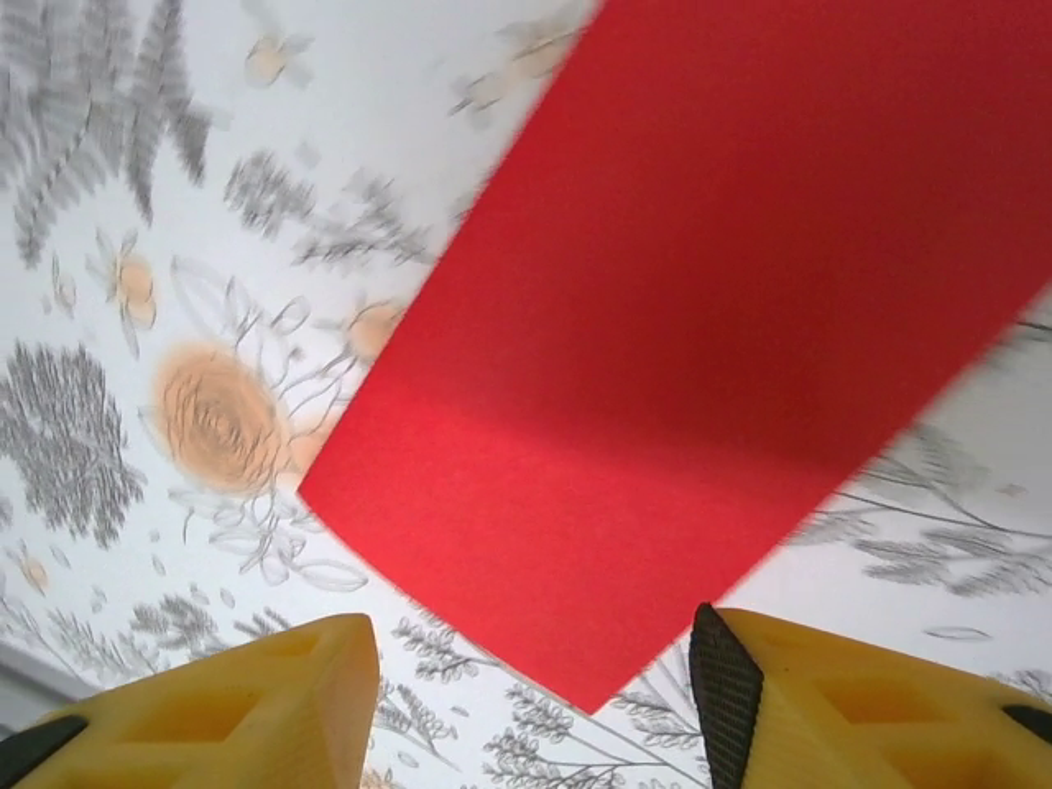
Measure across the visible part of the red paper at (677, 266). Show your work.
Real size ~ 9.4 cm
Edges: (506, 156), (912, 418)
Size in the image = sqrt((912 - 506)**2 + (418 - 156)**2) = 483 px
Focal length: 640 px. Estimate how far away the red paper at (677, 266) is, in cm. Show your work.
Depth = focal length * real size / size in the image = 640 * 9.4 / 483 = 12.5 cm
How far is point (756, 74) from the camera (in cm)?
11.3
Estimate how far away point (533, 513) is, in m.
0.149
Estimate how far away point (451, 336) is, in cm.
14.2
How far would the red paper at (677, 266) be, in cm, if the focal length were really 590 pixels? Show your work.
Depth = focal length * real size / size in the image = 590 * 9.4 / 483 = 11.5 cm
